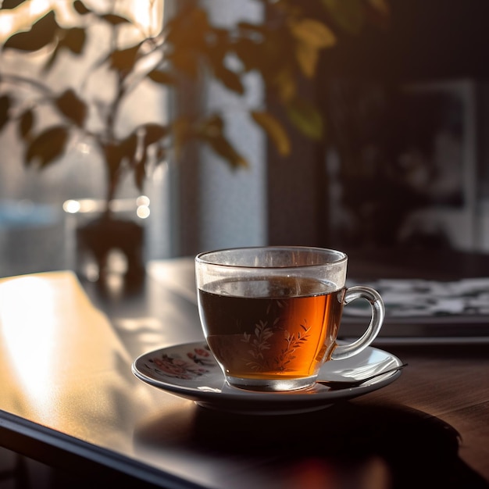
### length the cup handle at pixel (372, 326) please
about 1.6 inches

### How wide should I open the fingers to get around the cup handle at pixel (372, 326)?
about 1.0 inches

